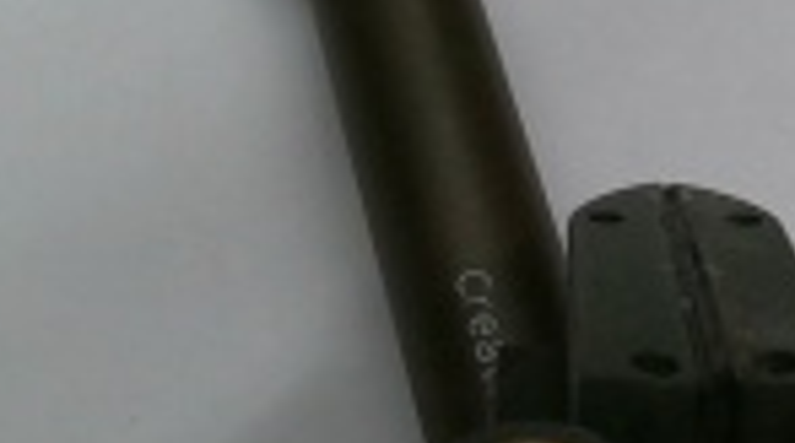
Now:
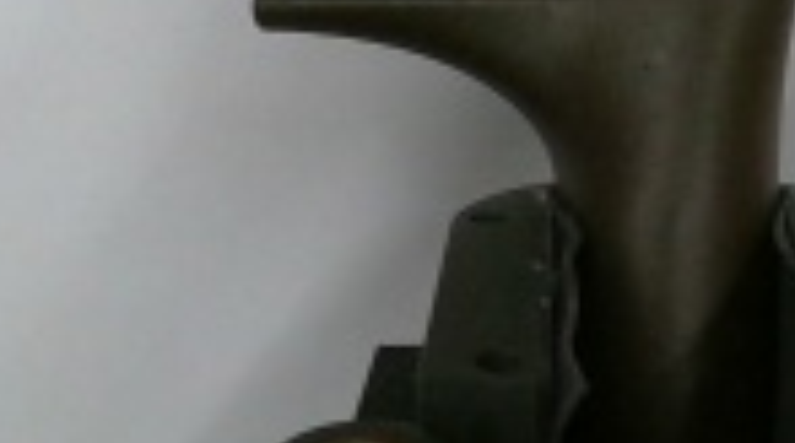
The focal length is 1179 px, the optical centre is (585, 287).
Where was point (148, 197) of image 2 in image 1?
out of view
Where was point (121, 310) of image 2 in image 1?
out of view
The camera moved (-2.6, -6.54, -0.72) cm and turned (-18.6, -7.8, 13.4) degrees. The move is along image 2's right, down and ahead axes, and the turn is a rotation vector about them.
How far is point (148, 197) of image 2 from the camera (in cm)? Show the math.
Same point in image 1: out of view, so can't triangulate
Depth by eye: about 13.6 cm
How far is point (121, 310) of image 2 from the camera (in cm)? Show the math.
Same point in image 1: out of view, so can't triangulate
Depth by eye: about 13.5 cm
